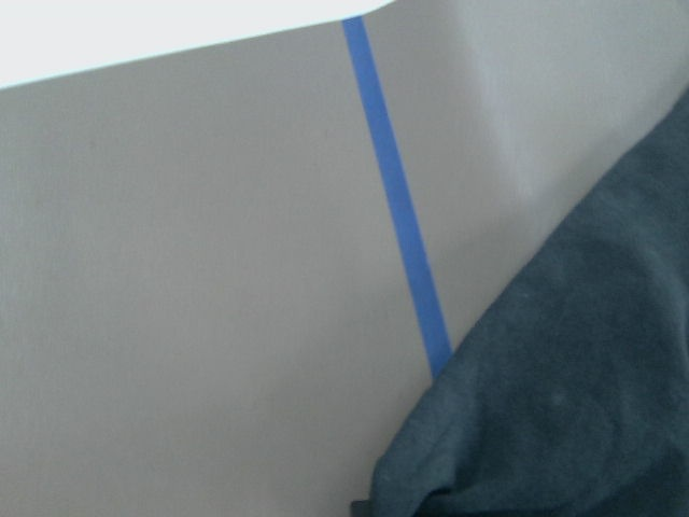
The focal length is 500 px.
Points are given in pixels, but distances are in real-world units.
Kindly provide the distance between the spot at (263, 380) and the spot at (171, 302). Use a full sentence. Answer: The vector from the spot at (263, 380) to the spot at (171, 302) has a length of 0.051 metres.
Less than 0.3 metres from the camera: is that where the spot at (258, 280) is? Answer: Yes.
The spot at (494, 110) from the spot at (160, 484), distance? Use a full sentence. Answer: The actual distance between the spot at (494, 110) and the spot at (160, 484) is close to 0.208 metres.
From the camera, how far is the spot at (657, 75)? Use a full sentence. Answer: The spot at (657, 75) is at a depth of 0.230 metres.
